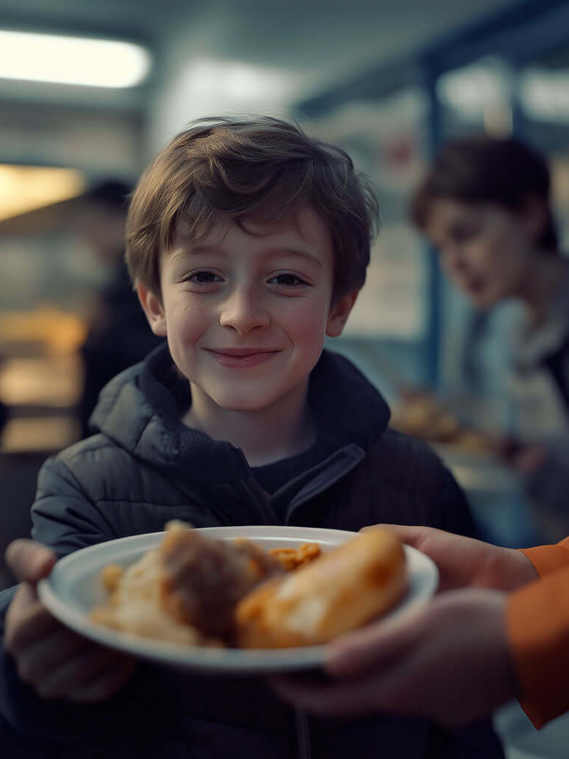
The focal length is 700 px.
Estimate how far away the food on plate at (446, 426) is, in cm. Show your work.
Opposite edges: (393, 405), (500, 447)
Physical span: about 26.6 cm
Apparent span = sqrt((500 - 393)^2 + (447 - 405)^2) = 115 px
Distance = focal length * physical span / apparent span = 700 * 26.6 / 115 = 161.9 cm
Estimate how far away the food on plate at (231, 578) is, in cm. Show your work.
Opposite edges: (101, 582), (407, 590)
Physical span: about 18.1 cm
Apparent span = sqrt((407 - 101)^2 + (590 - 582)^2) = 306 px
Distance = focal length * physical span / apparent span = 700 * 18.1 / 306 = 41.4 cm
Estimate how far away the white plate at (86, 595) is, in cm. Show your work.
Opposite edges: (39, 597), (432, 597)
Physical span: about 23.6 cm
Apparent span = 432 - 39 = 393 px
Distance = focal length * physical span / apparent span = 700 * 23.6 / 393 = 42.0 cm
